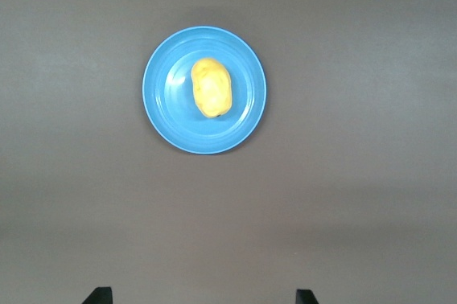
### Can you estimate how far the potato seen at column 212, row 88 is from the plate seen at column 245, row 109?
Approx. 7.3 cm

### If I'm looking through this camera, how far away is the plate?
Approx. 51.5 cm

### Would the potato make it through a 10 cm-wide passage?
Yes

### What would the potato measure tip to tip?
Approx. 9.0 cm

